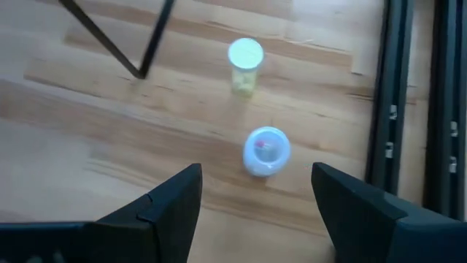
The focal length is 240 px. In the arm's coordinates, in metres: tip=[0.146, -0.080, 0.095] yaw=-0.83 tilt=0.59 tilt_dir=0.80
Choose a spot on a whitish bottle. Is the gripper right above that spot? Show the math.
Whitish bottle: pixel (266, 152)
Where the gripper would land: (255, 180)
Error right in the image ≈ 0.006 m
Error up in the image ≈ 0.017 m
Image right, in the arm's axes = (cos(yaw), sin(yaw)) = (cos(-0.83), sin(-0.83)) = (0.675, -0.738)
Image up, in the arm's axes = (-sin(yaw), cos(yaw)) = (0.738, 0.675)
Move = error right · image right + error up · image up = 0.006 · (0.675, -0.738) + 0.017 · (0.738, 0.675) = (0.017, 0.007) m
Target = tip + move = (0.146, -0.080) + (0.017, 0.007) = (0.163, -0.073) m
Distance to move = √(0.017² + 0.007²) = 0.018 m
Lined up (within 0.02 m)? 0.018 < 0.02, so yes
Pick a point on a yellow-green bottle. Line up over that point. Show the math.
Yellow-green bottle: pixel (245, 66)
Where the gripper would land: (255, 180)
Error right in the image ≈ -0.008 m
Error up in the image ≈ 0.083 m
Image right, in the arm's axes = (cos(yaw), sin(yaw)) = (cos(-0.83), sin(-0.83)) = (0.675, -0.738)
Image up, in the arm's axes = (-sin(yaw), cos(yaw)) = (0.738, 0.675)
Move = error right · image right + error up · image up = -0.008 · (0.675, -0.738) + 0.083 · (0.738, 0.675) = (0.056, 0.062) m
Target = tip + move = (0.146, -0.080) + (0.056, 0.062) = (0.202, -0.018) m
Distance to move = √(0.056² + 0.062²) = 0.084 m
Lined up to begin with (within 0.02 m)? 0.084 ≥ 0.02, so no
